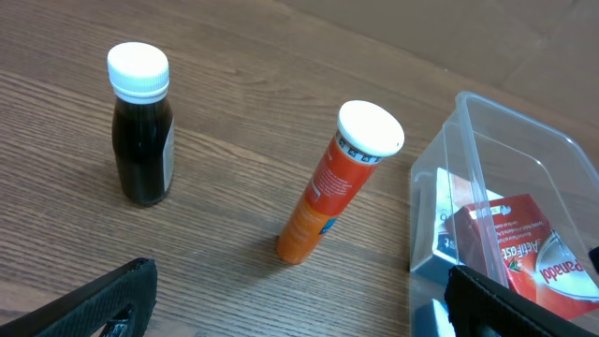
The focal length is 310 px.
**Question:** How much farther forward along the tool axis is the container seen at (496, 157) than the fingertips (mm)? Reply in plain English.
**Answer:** I'd say 227 millimetres.

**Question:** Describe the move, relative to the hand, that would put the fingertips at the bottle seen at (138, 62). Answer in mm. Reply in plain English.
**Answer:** About 84 millimetres left, 53 millimetres up and 95 millimetres forward.

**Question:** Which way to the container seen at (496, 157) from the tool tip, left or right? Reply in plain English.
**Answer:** The container seen at (496, 157)? right.

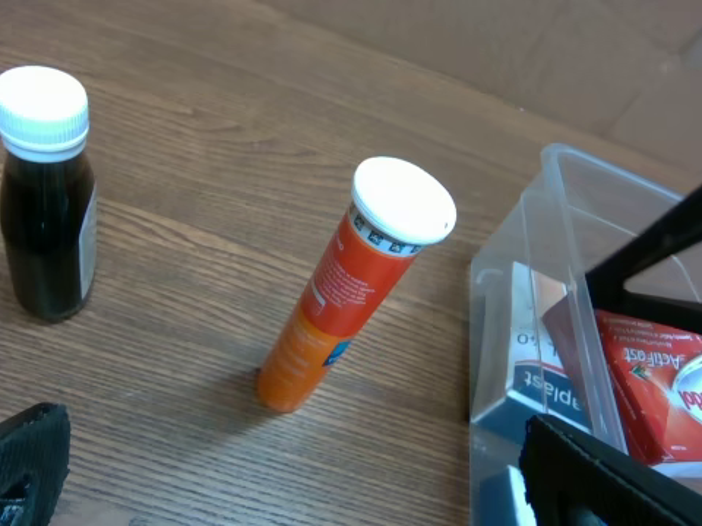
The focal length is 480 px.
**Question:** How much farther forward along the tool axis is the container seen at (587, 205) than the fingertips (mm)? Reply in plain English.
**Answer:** I'd say 223 millimetres.

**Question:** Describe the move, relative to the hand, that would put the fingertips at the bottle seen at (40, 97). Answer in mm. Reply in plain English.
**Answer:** About 84 millimetres left, 53 millimetres up and 95 millimetres forward.

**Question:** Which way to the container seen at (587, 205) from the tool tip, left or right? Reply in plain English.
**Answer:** The container seen at (587, 205)? right.

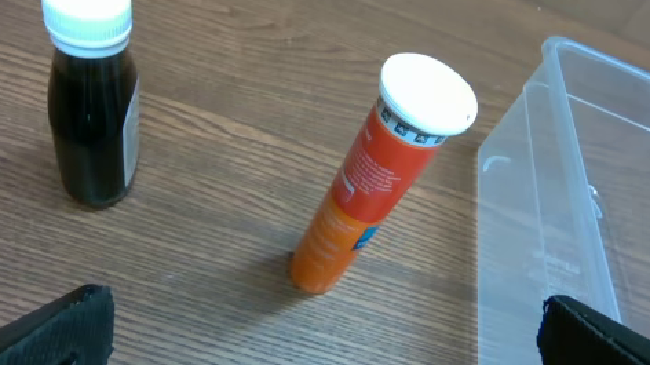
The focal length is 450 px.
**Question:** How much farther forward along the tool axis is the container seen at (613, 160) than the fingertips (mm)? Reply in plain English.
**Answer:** I'd say 242 millimetres.

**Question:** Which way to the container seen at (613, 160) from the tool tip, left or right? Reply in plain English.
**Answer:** The container seen at (613, 160)? right.

